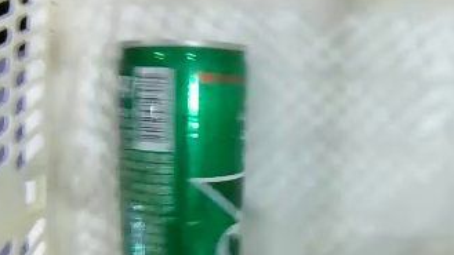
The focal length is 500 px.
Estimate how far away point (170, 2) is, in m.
0.212
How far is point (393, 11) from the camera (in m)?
0.210
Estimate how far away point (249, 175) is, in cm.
22.8
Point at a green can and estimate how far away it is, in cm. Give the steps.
Pixel: (181, 200)
Opposite edges: (120, 206), (240, 206)
Apparent size = 240 - 120 = 120 px
Real size ≈ 4.5 cm
Distance = focal length × real size / apparent size = 500 × 4.5 / 120 = 18.8 cm
